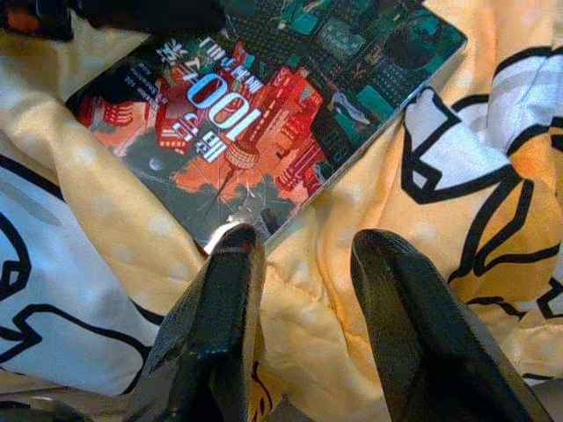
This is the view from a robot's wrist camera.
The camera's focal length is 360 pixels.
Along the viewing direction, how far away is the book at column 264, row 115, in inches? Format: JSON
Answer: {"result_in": 7.9}
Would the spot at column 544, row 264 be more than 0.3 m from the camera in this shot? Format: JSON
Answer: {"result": false}
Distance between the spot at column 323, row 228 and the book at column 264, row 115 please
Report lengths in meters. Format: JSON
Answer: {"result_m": 0.072}
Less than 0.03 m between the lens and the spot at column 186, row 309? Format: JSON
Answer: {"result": false}
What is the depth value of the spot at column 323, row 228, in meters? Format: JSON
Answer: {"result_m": 0.199}
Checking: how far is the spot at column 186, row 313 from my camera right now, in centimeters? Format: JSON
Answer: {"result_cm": 6.8}
